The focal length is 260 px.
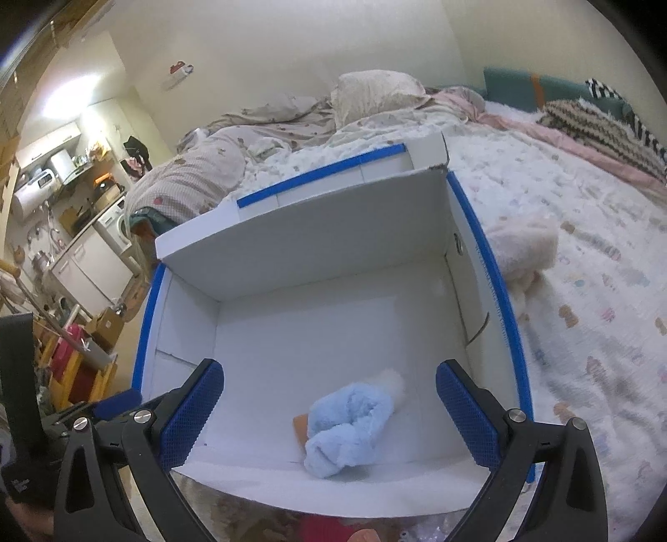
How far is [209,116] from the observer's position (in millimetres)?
1258

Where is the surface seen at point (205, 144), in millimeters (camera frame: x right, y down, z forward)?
(-516, -596, 837)

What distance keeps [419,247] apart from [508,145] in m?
0.619

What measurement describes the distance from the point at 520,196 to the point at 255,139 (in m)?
1.084

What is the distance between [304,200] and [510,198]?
399 mm

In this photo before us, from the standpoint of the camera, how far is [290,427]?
0.244 m

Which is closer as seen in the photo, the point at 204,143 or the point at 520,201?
the point at 520,201

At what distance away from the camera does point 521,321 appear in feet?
0.753

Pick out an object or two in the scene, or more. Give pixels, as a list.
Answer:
- patterned sheet (592, 317)

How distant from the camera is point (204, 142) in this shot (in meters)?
0.867

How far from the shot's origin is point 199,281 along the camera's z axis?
315 mm

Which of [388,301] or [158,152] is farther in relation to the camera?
[158,152]

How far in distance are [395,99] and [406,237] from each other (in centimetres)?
94.9

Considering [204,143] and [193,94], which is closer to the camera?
[204,143]

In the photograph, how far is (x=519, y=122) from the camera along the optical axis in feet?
1.871

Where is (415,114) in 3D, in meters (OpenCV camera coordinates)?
(0.326, -0.683, 0.790)

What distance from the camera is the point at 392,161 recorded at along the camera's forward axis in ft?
1.274

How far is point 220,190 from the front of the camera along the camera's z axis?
0.698 m
